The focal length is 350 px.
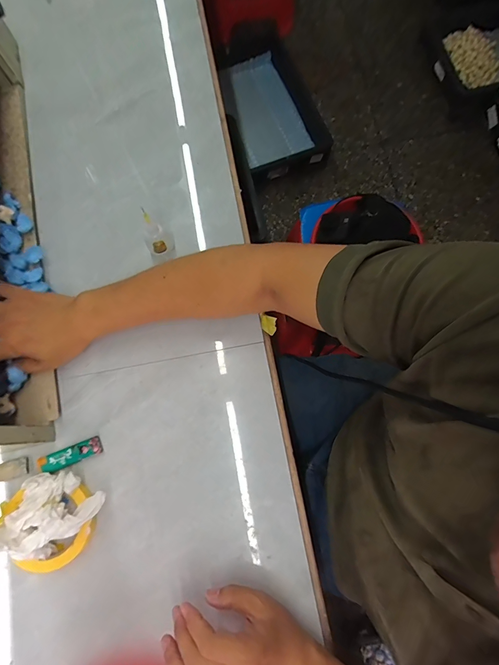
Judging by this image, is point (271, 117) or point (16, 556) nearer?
point (16, 556)

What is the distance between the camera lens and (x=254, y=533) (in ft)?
1.420

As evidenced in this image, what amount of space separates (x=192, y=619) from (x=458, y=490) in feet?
0.959

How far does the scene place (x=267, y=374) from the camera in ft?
1.576

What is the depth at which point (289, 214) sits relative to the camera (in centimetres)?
135.4

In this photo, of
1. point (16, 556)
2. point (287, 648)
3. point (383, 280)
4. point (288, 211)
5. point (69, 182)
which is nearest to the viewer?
point (383, 280)

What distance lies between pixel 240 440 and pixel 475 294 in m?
0.324

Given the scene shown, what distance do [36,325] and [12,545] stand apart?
9.88 inches

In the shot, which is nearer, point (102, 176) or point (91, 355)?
point (91, 355)

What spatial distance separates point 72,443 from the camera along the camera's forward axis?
1.507ft

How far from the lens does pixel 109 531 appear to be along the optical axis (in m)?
0.435

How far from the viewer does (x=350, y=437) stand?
489 mm

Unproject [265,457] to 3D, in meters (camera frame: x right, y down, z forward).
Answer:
(0.022, 0.164, 0.458)

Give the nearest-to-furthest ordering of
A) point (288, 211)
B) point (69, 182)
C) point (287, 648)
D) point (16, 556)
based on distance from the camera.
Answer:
point (287, 648)
point (16, 556)
point (69, 182)
point (288, 211)

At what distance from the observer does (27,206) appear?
0.531m

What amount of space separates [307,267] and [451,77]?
59.52 inches

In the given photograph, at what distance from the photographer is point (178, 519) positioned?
0.442 m

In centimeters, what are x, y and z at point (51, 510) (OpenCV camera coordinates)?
(-23.0, 20.8, 41.1)

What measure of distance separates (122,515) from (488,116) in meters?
1.775

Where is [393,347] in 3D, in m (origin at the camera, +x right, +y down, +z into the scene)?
(0.123, 0.013, 0.299)

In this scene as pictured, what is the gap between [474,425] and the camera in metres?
0.230

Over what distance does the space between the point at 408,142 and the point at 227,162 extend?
1.111 metres

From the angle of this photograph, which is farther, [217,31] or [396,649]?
[217,31]
